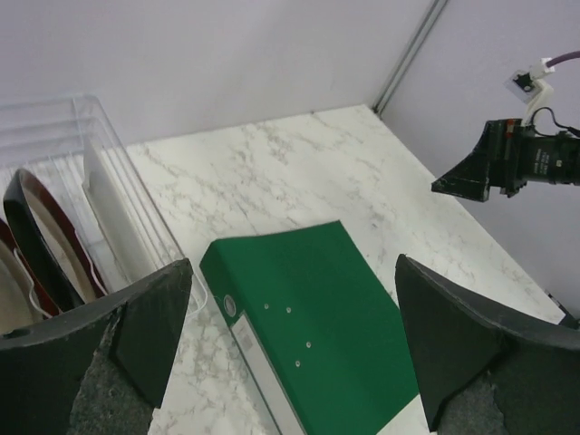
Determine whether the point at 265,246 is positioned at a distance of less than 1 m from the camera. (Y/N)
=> Y.
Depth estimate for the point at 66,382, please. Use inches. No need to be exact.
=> It's roughly 3 in from the lens.
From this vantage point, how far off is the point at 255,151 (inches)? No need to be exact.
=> I'd estimate 30 in.
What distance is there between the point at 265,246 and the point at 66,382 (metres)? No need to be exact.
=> It's about 0.48 m.
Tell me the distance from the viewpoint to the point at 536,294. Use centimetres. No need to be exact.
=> Estimated at 75 cm.
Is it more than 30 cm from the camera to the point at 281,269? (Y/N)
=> Y.
